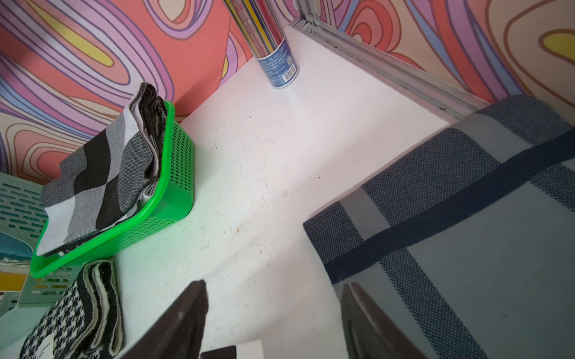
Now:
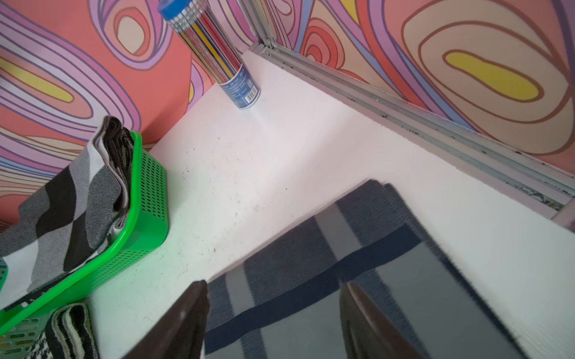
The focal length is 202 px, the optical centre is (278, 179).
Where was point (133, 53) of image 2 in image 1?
[172, 21]
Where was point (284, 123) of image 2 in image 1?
[321, 107]
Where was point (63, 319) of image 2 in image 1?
[92, 273]
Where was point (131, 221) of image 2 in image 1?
[160, 190]
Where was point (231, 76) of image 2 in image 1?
[271, 51]
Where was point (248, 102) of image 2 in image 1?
[285, 81]
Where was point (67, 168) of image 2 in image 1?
[104, 131]
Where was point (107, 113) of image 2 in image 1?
[143, 81]
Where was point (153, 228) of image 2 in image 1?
[179, 200]
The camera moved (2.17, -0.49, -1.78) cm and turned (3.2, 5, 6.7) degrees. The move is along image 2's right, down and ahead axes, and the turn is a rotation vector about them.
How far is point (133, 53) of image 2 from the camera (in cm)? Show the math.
In image 1: (172, 21)
Lens distortion: small, but non-square pixels can throw off triangulation
Depth ≈ 46.9 cm
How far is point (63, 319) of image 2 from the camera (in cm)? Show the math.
In image 1: (92, 273)
Lens distortion: small, but non-square pixels can throw off triangulation
Depth ≈ 36.8 cm
